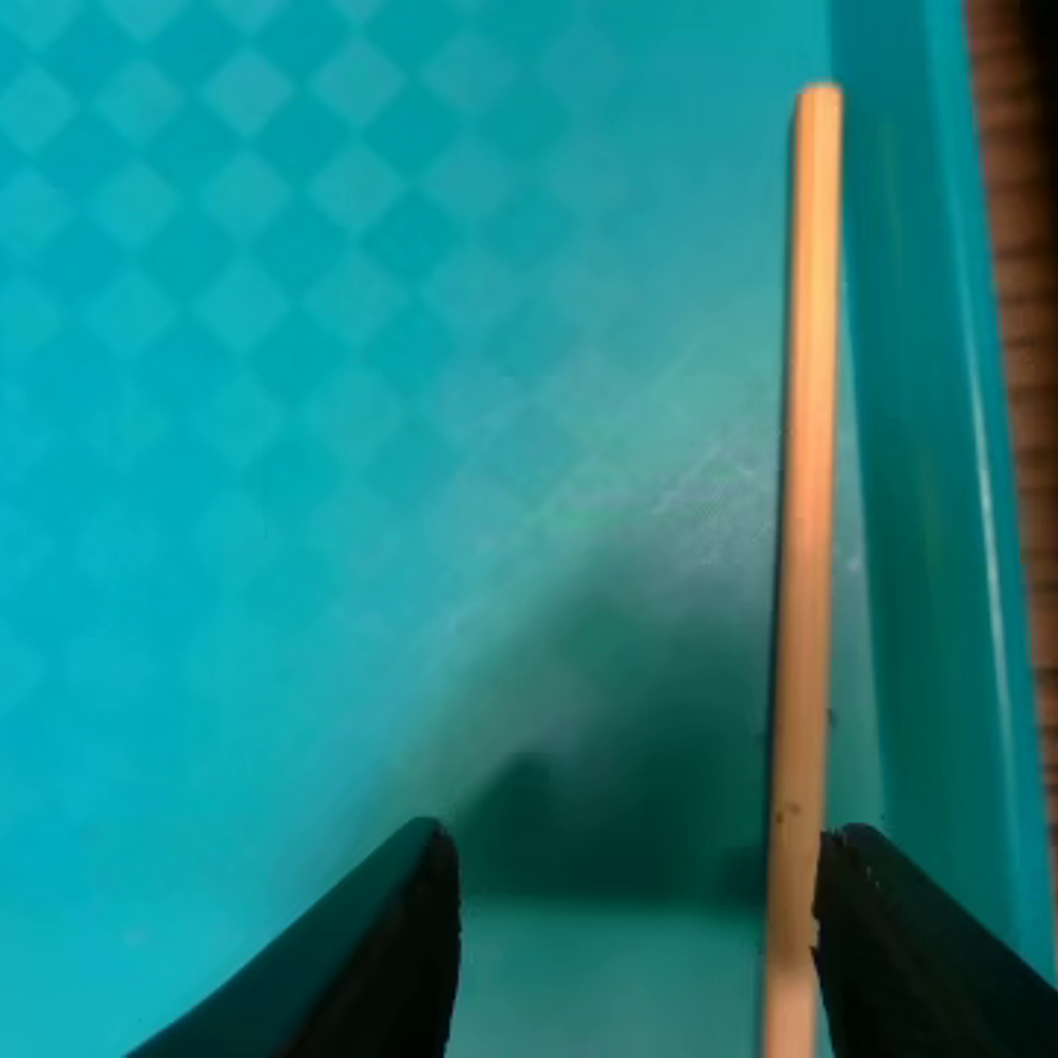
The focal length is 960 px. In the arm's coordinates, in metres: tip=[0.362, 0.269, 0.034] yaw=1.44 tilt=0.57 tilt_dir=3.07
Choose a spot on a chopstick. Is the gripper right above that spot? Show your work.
Chopstick: pixel (803, 442)
Where the gripper would land: (644, 817)
Offset right in the picture ≈ 0.022 m
Offset up in the picture ≈ 0.051 m
Picture right, in the arm's axes = (cos(yaw), sin(yaw)) = (cos(1.44), sin(1.44)) = (0.130, 0.991)
Picture up, in the arm's axes = (-sin(yaw), cos(yaw)) = (-0.991, 0.130)
Move = offset right * picture right + offset up * picture up = 0.022 * (0.130, 0.991) + 0.051 * (-0.991, 0.130) = (-0.048, 0.028) m
Goal = tip + move = (0.362, 0.269) + (-0.048, 0.028) = (0.314, 0.297) m
Length of the move = sqrt((-0.048)^2 + 0.028^2) = 0.056 m
Lined up (within 0.02 m)? 0.056 >= 0.02, so no
